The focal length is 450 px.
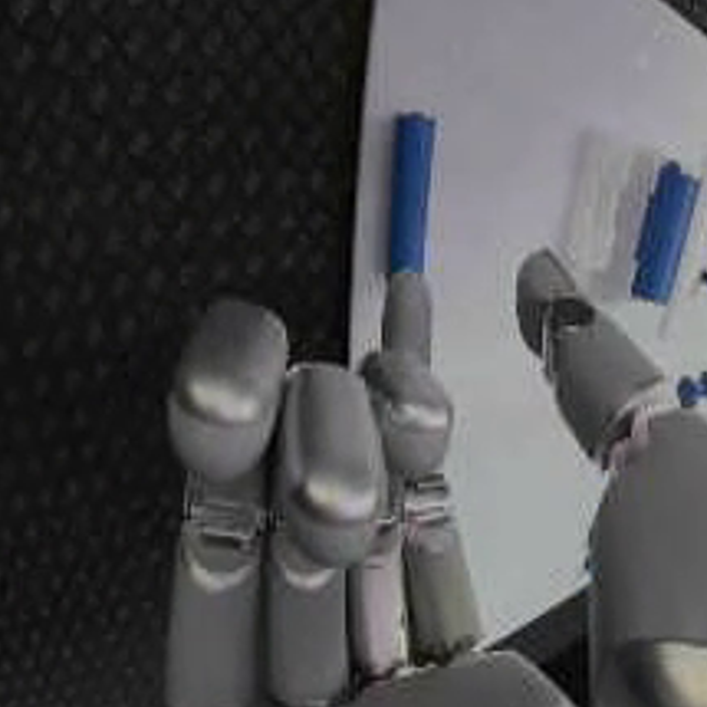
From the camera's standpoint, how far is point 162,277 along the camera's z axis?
155mm

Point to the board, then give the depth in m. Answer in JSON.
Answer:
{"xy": [531, 73], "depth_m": 0.165}

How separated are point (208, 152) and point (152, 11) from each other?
0.042 meters

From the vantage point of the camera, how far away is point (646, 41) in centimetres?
17.3

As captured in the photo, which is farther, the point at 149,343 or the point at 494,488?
the point at 494,488

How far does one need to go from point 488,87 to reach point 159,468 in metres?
0.180

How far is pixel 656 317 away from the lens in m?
0.249

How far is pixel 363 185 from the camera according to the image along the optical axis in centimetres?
16.0

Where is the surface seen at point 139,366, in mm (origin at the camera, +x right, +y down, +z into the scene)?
(-81, 3, 162)

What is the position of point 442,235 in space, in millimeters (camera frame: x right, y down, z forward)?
(36, -39, 180)

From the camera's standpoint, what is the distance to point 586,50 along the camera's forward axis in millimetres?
168

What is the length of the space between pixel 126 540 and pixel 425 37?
0.203 m

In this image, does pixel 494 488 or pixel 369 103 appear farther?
pixel 494 488

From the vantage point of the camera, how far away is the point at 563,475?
10.68 inches

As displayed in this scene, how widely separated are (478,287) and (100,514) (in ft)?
0.602

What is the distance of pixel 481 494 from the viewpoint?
0.243m

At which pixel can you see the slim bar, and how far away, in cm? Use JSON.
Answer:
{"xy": [409, 185], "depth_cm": 14.9}

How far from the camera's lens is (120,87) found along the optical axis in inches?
5.07
